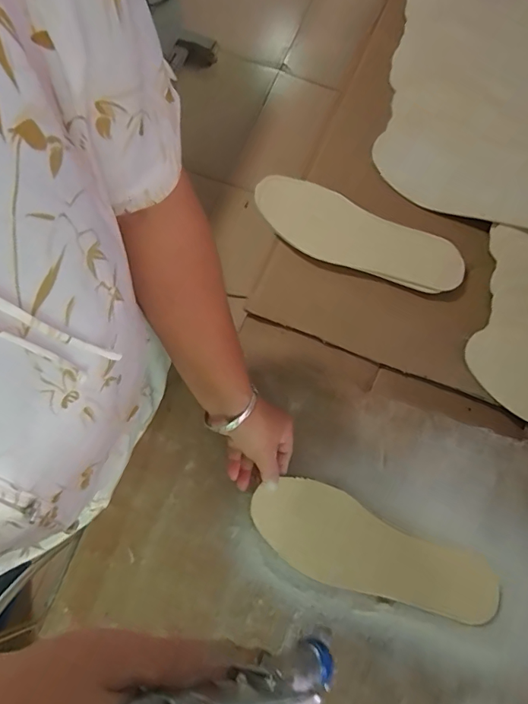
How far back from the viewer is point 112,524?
20.46 inches

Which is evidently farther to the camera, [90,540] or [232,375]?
[90,540]

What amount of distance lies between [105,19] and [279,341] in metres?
0.41

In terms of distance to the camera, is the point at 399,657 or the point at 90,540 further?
the point at 90,540

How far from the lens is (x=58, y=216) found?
0.20 metres

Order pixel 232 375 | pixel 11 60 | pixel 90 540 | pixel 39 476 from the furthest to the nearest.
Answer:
pixel 90 540 > pixel 232 375 > pixel 39 476 > pixel 11 60

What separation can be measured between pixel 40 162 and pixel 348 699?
0.54 metres

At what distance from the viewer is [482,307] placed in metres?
0.57

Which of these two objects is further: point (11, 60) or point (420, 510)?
point (420, 510)

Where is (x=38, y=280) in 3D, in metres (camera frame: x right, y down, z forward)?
(-0.105, -0.033, 0.211)

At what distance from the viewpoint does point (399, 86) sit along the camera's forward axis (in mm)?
687

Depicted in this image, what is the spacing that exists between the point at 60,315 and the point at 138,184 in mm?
126

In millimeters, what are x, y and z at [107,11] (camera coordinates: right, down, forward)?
(-70, -153, 205)

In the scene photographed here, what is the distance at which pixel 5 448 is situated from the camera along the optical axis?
0.23 metres

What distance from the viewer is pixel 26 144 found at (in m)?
0.18

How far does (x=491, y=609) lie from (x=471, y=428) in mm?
196

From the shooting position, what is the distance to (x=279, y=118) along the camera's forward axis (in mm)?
1732

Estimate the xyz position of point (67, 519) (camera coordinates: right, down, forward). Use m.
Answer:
(-0.134, 0.115, 0.306)

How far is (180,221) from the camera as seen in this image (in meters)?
0.37

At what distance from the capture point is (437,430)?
0.54m

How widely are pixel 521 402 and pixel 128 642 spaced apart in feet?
1.66

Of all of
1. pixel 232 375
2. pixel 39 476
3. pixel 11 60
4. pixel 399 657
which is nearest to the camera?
pixel 11 60

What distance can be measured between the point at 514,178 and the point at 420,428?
0.36m
